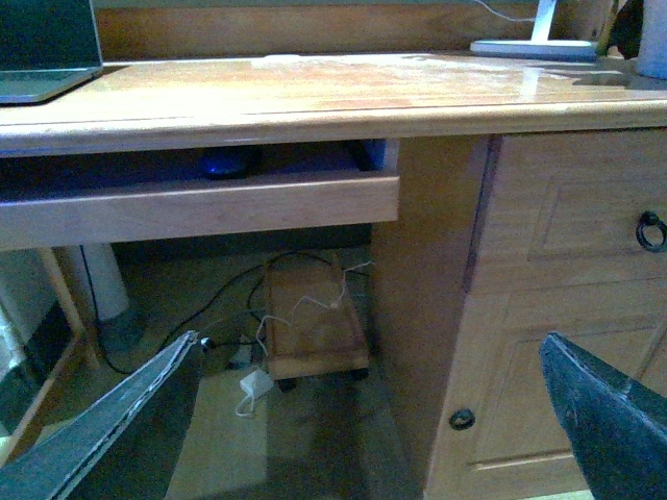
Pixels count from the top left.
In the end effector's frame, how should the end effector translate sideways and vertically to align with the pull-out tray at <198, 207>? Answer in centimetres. 13.0 left, 7.9 down
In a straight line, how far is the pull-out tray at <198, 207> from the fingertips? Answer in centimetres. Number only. 30.6
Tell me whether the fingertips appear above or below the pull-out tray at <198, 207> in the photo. below
